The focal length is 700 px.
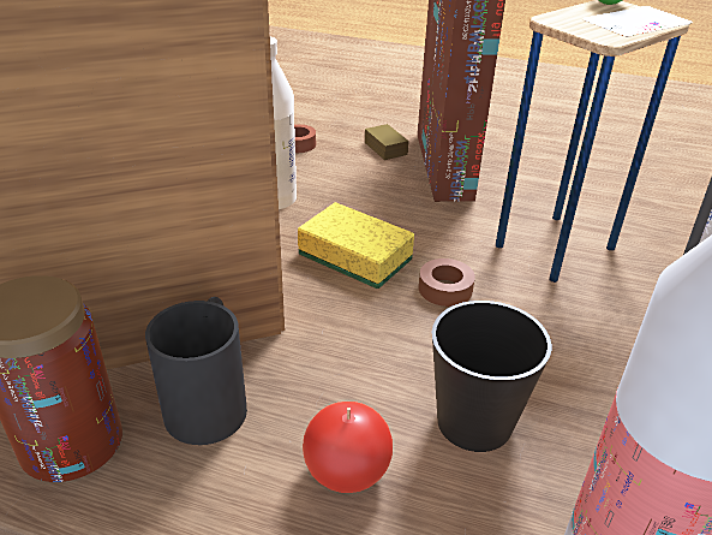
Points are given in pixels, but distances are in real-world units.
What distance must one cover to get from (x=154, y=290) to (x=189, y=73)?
0.610 ft

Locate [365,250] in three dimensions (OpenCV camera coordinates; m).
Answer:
(0.010, -0.017, 0.717)

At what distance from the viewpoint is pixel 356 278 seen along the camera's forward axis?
2.397 ft

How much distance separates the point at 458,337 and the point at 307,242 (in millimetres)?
240

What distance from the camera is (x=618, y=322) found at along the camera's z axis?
68.7 centimetres

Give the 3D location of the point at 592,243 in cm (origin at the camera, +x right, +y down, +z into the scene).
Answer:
(26.7, -2.7, 79.9)

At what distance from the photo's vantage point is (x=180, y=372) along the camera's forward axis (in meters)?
0.505

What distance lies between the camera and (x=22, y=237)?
20.58 inches

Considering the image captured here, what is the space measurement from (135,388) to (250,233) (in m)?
0.167

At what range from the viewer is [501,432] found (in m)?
0.538

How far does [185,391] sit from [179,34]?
250 millimetres

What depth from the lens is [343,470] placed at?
48.4 cm

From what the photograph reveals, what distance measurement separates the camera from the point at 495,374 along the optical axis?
58.3 centimetres

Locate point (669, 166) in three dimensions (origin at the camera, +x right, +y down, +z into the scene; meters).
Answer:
(0.420, -0.135, 0.953)

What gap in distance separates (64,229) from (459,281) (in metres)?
0.368

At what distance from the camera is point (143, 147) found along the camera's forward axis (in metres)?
0.515

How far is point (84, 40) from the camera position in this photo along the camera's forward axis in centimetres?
46.2
